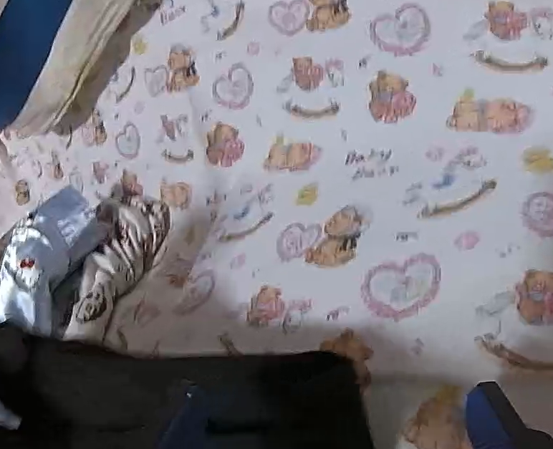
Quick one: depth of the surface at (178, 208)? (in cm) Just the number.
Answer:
37.5
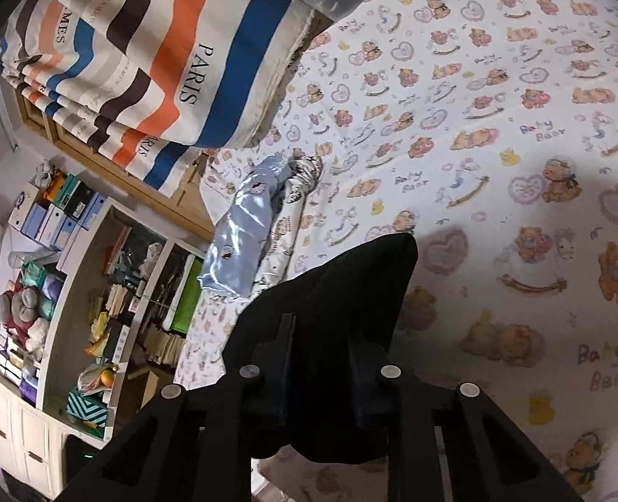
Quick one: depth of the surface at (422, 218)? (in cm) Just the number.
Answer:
19.1
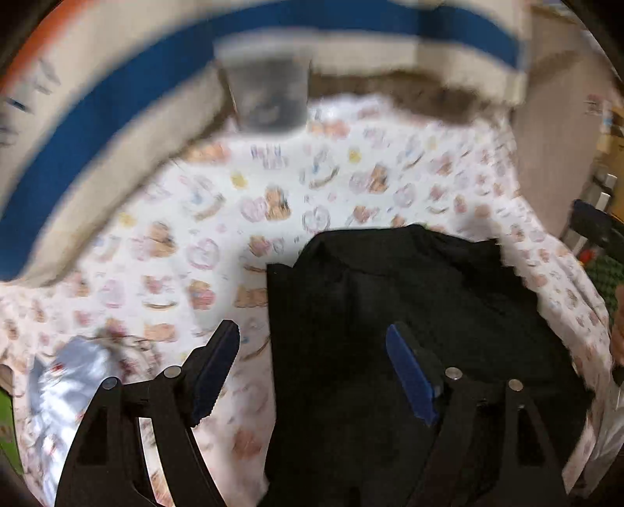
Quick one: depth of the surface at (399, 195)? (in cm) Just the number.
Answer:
30.0
